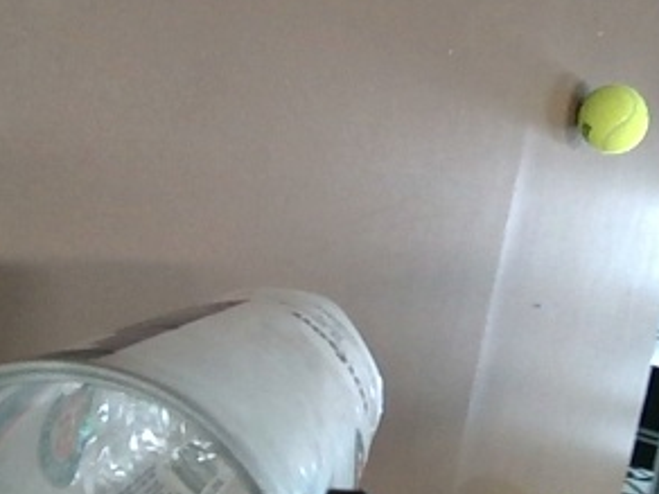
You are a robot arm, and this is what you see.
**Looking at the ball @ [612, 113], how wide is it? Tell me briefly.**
Approximately 6.6 centimeters.

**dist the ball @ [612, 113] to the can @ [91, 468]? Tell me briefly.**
Roughly 72.5 centimeters.

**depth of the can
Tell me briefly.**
About 21.1 centimeters.

